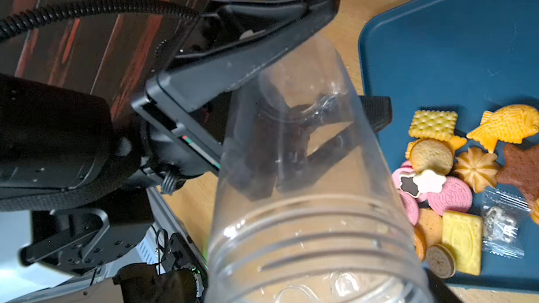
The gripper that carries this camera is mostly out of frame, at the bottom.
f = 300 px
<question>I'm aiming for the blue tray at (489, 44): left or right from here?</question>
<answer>Right.</answer>
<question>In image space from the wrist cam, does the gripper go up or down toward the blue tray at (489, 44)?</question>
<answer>Up.</answer>
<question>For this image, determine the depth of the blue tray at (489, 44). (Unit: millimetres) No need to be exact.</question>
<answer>325 mm.</answer>
